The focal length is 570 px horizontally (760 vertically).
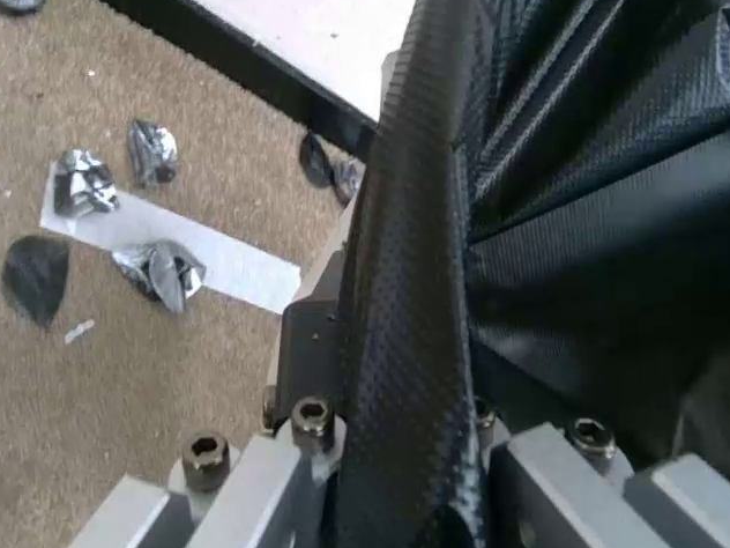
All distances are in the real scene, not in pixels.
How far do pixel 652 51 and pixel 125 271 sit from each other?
45.9cm

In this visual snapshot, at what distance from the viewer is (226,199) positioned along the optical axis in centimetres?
60.5

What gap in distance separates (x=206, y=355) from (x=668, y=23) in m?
0.46

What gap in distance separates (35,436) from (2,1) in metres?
0.30

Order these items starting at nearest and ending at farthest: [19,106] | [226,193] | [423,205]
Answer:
[423,205] → [19,106] → [226,193]

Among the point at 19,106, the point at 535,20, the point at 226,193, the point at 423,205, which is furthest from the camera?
the point at 226,193

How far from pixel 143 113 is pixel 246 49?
0.13 meters

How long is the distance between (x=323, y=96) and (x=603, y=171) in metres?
0.54

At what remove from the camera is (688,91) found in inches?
6.41

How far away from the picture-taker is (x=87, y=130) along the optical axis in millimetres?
516

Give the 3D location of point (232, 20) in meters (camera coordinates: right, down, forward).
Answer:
(-0.146, -0.209, 0.600)

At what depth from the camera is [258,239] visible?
2.034 feet

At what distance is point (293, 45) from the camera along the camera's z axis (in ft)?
2.06

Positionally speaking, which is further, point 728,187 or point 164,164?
point 164,164

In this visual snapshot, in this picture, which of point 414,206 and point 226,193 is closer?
point 414,206

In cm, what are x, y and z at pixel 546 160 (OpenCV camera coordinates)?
(5.2, -2.5, 16.6)

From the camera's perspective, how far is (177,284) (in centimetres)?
53.5

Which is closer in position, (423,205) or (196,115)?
(423,205)

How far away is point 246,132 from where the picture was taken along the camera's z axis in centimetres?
64.9

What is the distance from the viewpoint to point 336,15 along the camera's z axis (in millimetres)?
598

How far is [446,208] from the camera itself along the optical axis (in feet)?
0.34

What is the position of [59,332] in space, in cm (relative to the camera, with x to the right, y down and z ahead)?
(-25.7, 3.7, 45.4)

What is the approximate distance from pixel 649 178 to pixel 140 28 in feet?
1.82
